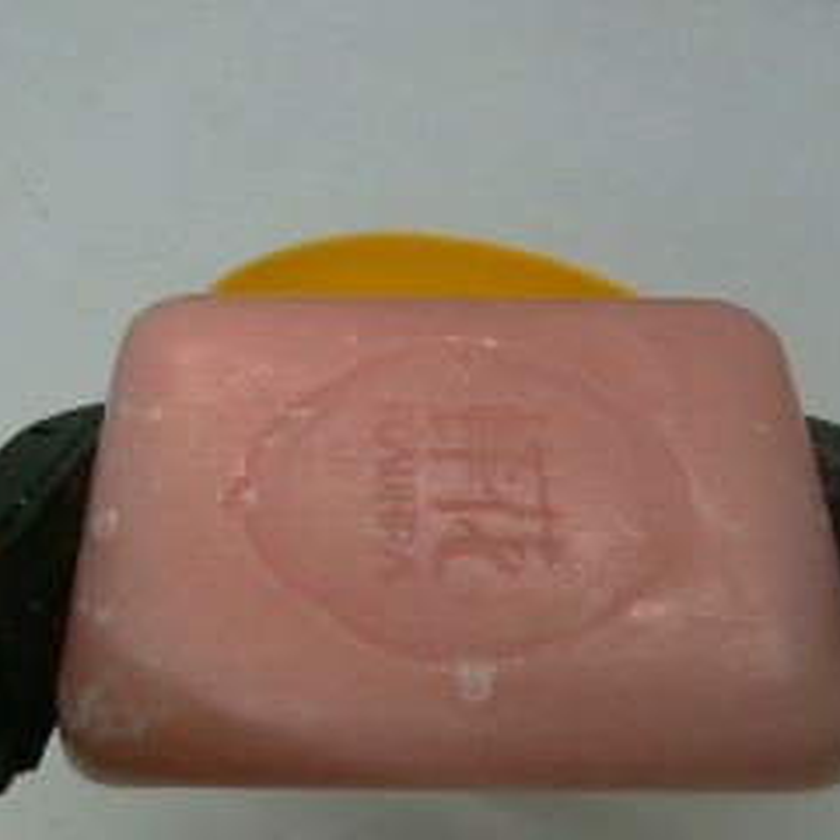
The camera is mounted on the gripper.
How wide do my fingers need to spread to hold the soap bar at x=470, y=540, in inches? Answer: Just about 1.9 inches.
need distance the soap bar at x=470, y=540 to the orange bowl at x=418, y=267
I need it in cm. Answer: About 10.8 centimeters, straight-line.
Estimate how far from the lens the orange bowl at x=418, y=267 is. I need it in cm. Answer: About 16.9 centimeters from the camera.
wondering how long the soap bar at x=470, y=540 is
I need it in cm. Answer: Estimated 7.4 centimeters.
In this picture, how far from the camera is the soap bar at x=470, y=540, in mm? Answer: 71 millimeters or so.
